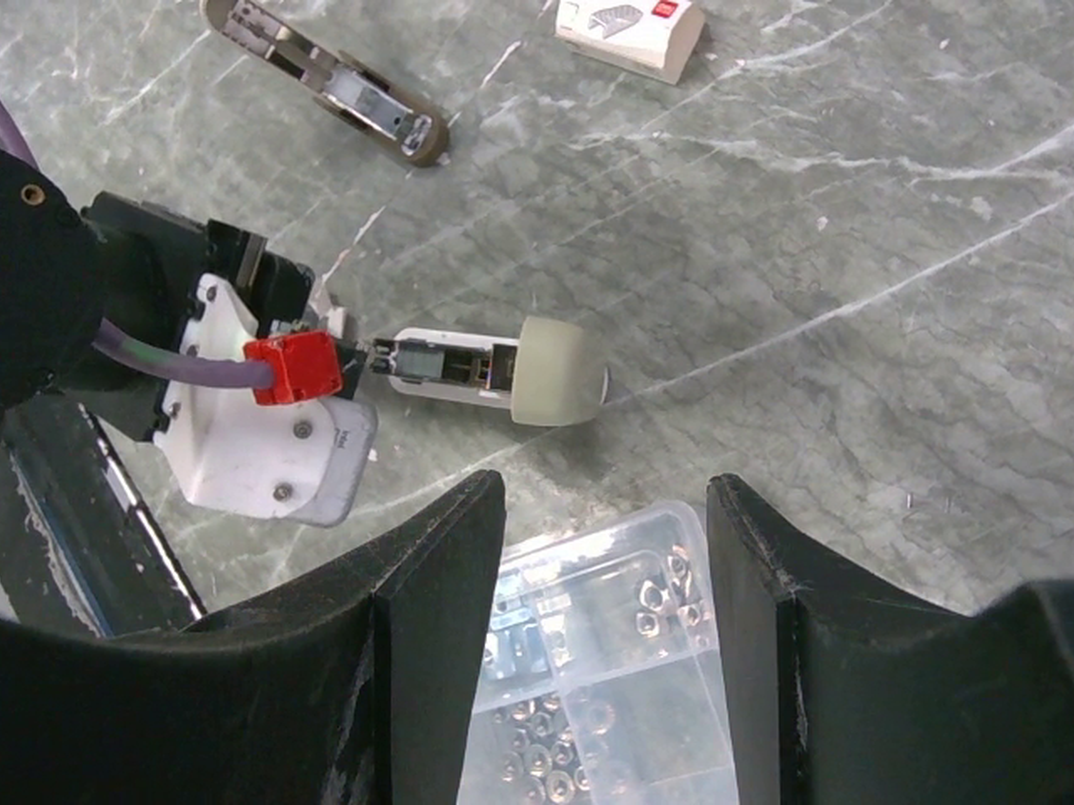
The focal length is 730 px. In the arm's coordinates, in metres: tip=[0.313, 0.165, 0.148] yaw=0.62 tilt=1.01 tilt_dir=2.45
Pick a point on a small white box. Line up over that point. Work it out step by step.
Small white box: at (636, 34)
Going straight down, the gripper lands at: (753, 478)
Offset right in the image ≈ -0.038 m
Offset up in the image ≈ 0.172 m
Image right, in the arm's axes = (cos(yaw), sin(yaw)) = (cos(0.62), sin(0.62)) = (0.814, 0.581)
Image up, in the arm's axes = (-sin(yaw), cos(yaw)) = (-0.581, 0.814)
Move = offset right × image right + offset up × image up = -0.038 × (0.814, 0.581) + 0.172 × (-0.581, 0.814) = (-0.131, 0.118) m
Goal = tip + move = (0.313, 0.165) + (-0.131, 0.118) = (0.182, 0.283) m
Distance to move = √((-0.131)² + 0.118²) = 0.176 m
Already lined up (within 0.02 m)? 0.176 ≥ 0.02, so no
